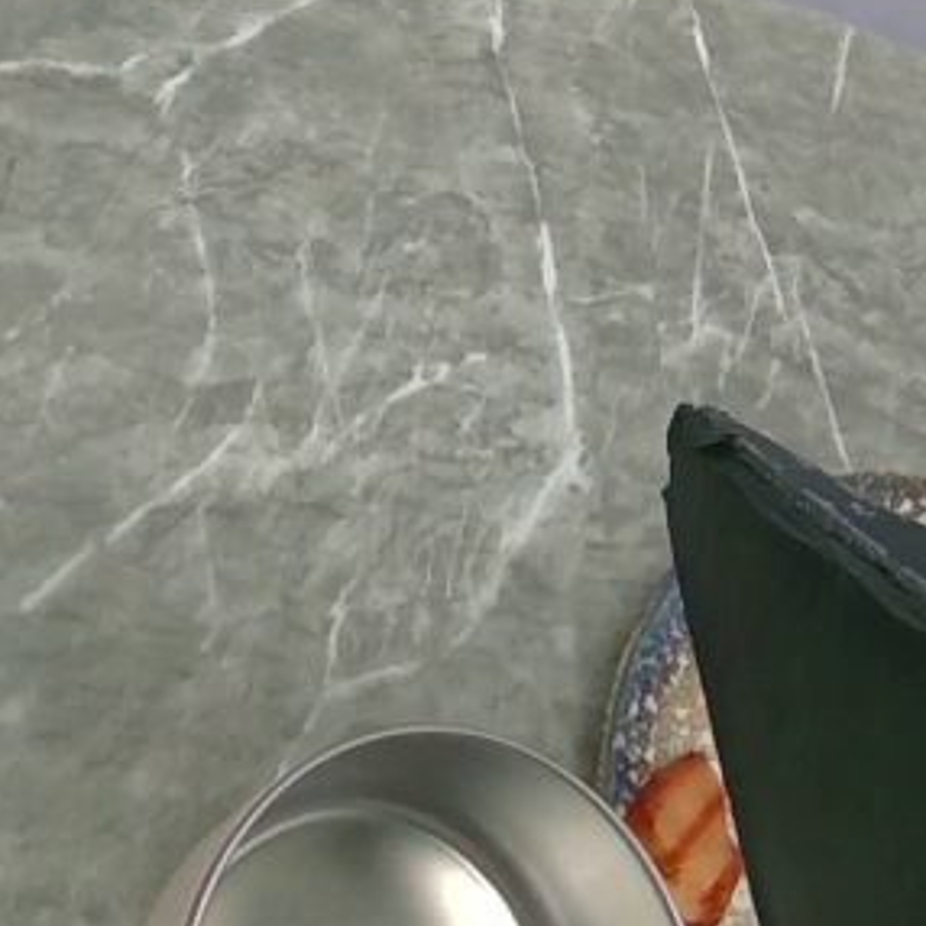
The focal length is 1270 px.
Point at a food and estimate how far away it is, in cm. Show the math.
Pixel: (675, 817)
Edge pixels: (658, 773), (731, 899)
Size in the image = √((731 - 658)² + (899 - 773)²) = 146 px
Real size ≈ 3.7 cm
Distance from the camera = focal length · real size / size in the image = 1270 · 3.7 / 146 = 32.2 cm
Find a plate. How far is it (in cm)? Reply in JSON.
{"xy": [655, 723], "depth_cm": 35.2}
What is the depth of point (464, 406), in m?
0.40
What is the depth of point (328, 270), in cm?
41.3
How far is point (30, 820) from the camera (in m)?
0.30
